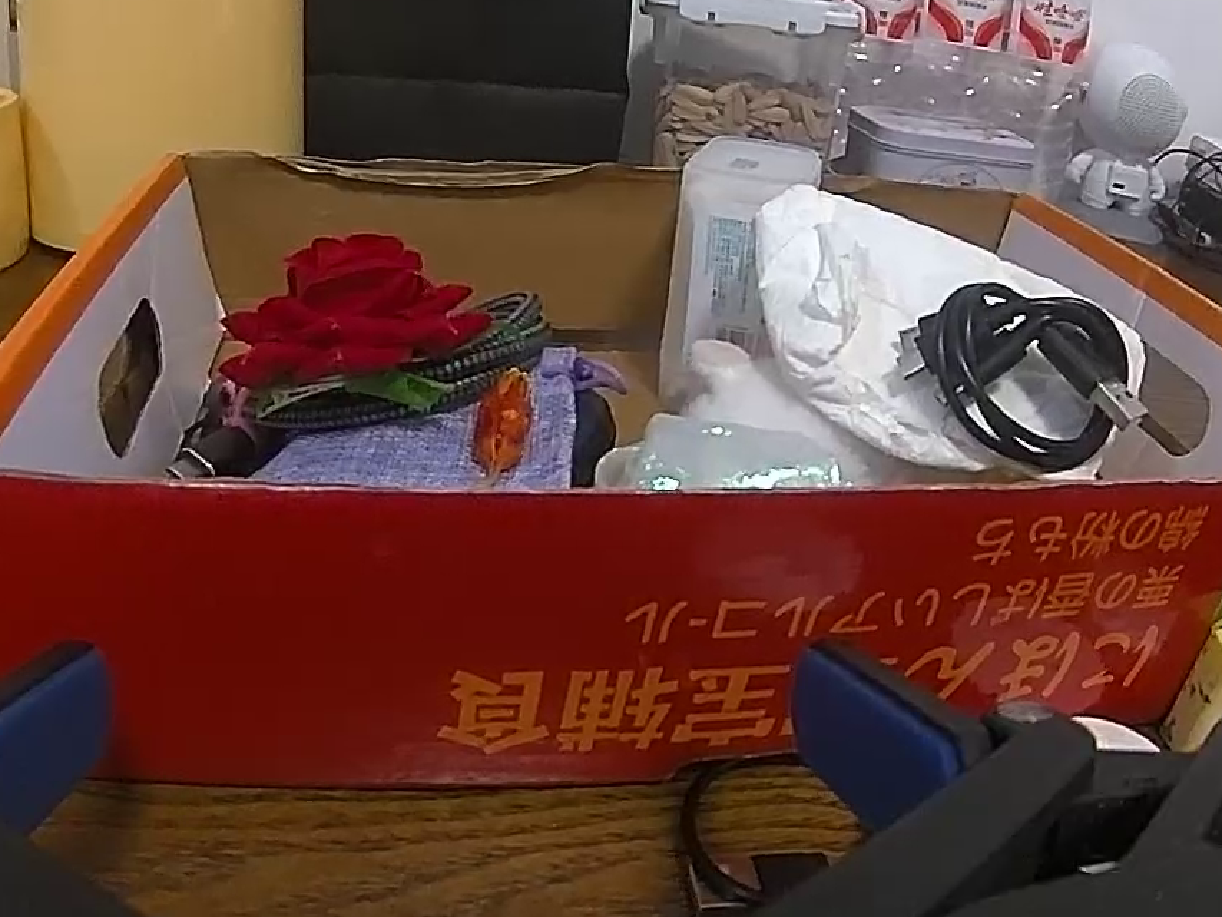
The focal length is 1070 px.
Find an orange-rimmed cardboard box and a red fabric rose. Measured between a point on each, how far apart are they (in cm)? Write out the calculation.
Orange-rimmed cardboard box: at (282, 634), depth ≈ 17.3 cm
Red fabric rose: at (361, 311), depth ≈ 24.6 cm
Offset in the image plane ≈ 5.9 cm
Depth offset = 24.6 - 17.3 = 7.3 cm
Total distance = sqrt(offset in the image plane^2 + depth offset^2) = sqrt(5.9^2 + 7.3^2) = 9.4 cm
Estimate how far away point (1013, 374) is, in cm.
23.0
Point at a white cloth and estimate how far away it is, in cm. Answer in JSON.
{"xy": [847, 272], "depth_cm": 25.6}
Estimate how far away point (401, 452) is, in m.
0.249
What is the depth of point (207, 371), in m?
0.358
